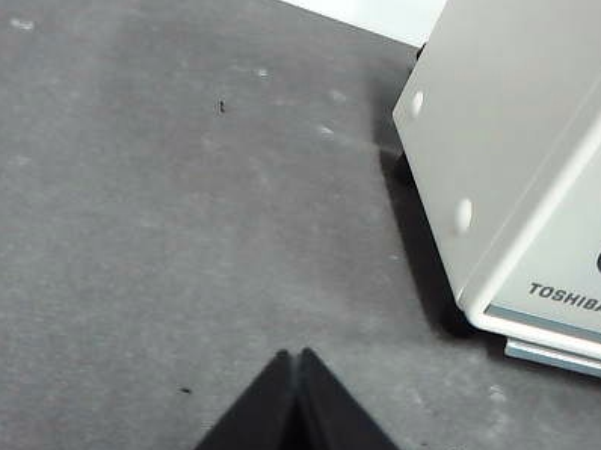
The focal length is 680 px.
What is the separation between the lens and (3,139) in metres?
0.348

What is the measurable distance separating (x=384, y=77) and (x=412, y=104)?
7.25 inches

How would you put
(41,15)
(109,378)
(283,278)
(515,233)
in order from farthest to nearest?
(41,15) > (283,278) > (515,233) > (109,378)

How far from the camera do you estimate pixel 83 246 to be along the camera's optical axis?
0.307 meters

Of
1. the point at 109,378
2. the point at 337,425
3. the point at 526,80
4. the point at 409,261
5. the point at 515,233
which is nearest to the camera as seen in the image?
the point at 337,425

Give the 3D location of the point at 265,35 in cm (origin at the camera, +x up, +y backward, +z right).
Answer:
(16.6, -59.3, -3.1)

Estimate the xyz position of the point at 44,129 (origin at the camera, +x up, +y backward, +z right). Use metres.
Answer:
(0.052, -0.368, -0.138)

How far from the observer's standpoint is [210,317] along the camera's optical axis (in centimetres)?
30.0

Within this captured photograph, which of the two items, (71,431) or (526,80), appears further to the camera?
(526,80)

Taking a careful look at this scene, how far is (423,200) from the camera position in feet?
1.267

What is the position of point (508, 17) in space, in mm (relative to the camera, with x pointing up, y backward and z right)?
(105, -345, 105)

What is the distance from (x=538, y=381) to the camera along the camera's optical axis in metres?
0.346

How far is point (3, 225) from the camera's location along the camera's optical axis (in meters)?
0.299

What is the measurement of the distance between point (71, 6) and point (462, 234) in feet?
1.124

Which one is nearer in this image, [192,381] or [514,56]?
[192,381]

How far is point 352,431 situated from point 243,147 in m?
0.351

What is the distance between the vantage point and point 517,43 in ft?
1.081

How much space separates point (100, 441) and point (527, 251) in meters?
0.185

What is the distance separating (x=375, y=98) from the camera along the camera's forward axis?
0.567m

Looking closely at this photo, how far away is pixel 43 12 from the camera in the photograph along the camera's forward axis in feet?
1.571

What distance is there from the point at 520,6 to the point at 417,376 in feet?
0.609

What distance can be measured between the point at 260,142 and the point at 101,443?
246 millimetres
